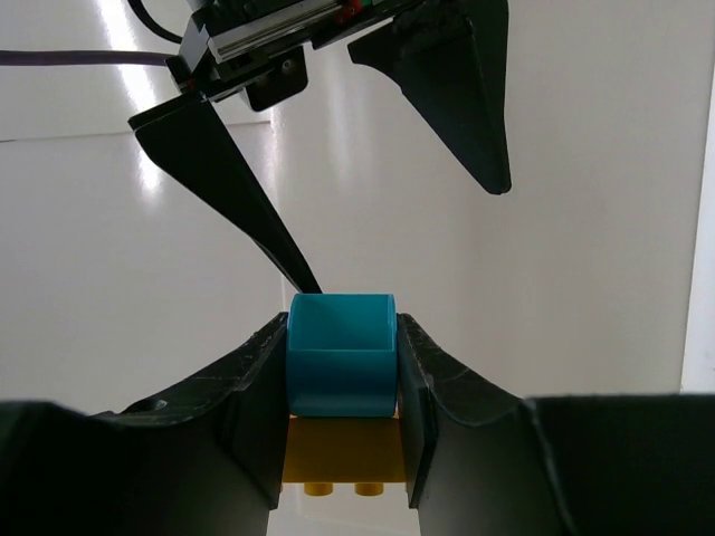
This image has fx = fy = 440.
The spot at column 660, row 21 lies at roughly 19 inches from the camera.
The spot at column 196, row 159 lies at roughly 5 inches from the camera.
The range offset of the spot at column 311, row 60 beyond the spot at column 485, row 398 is 20 inches.
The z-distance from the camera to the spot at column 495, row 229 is 23 inches.
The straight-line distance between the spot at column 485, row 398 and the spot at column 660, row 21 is 24 inches.
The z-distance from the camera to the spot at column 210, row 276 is 26 inches.
